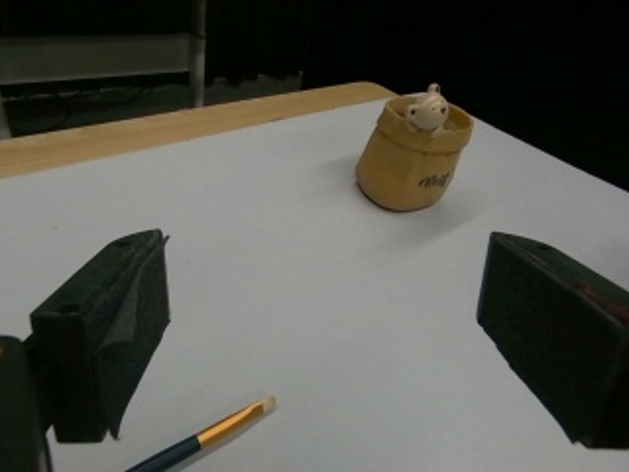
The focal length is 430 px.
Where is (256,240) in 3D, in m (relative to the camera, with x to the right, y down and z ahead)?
(-0.044, 0.004, 0.317)

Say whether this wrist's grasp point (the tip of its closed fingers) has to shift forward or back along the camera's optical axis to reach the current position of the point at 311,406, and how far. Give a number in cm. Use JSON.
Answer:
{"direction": "forward", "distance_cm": 11.0}

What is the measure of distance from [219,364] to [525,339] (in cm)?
18.0

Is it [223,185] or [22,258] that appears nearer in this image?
[22,258]

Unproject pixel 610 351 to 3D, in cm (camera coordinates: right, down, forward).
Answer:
(4.5, 1.7, 6.8)

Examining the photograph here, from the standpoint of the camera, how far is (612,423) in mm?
72

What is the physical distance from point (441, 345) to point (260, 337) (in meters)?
0.12

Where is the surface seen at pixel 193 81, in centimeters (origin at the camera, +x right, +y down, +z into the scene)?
(-50.3, -64.1, 173.6)

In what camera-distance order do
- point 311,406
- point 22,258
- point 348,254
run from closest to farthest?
point 311,406, point 22,258, point 348,254

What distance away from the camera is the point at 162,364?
0.22 metres

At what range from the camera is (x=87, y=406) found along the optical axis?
63 mm

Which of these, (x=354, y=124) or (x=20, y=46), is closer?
(x=354, y=124)

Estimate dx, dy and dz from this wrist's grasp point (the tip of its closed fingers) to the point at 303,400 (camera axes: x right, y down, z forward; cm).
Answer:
(-0.7, 7.9, 11.2)

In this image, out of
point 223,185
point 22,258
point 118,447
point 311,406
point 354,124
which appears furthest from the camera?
point 354,124

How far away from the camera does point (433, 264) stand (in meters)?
0.34

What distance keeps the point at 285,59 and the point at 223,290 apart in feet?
8.13

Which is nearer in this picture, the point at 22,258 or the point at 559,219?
the point at 22,258

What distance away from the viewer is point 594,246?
1.326 ft

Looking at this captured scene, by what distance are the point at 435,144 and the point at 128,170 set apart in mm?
254

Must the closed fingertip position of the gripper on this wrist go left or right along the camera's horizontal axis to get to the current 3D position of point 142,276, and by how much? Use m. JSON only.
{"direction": "left", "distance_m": 0.032}

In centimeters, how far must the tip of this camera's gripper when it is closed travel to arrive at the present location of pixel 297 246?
20.8

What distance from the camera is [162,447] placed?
19.1cm

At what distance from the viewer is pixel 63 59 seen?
55.49 inches

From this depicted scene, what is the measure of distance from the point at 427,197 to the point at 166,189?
22.2cm

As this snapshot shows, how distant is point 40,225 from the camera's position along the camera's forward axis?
28.1 centimetres

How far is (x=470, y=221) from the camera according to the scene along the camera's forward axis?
39.6 centimetres

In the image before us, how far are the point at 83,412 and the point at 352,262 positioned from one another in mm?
264
